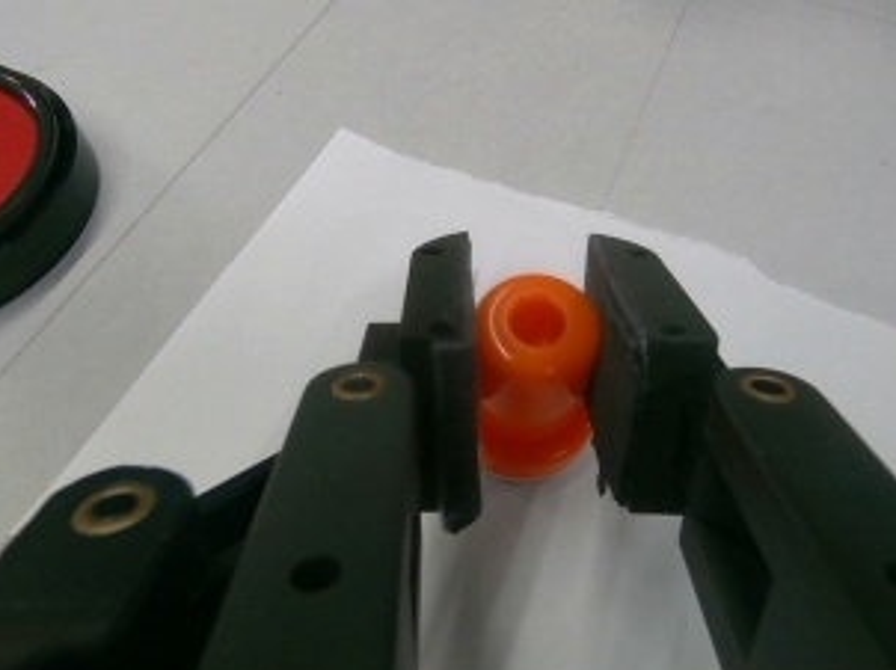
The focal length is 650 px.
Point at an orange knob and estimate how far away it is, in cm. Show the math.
Pixel: (538, 327)
Edges: (538, 277), (538, 478)
Size in pixels = 478 - 277 = 201 px
True size ≈ 3.3 cm
Depth = focal length · true size / size in pixels = 650 · 3.3 / 201 = 10.7 cm
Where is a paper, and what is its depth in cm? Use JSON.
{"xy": [565, 629], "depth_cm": 9.9}
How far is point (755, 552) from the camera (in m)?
0.074
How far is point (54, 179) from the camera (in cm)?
12.8
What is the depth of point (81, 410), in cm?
11.4
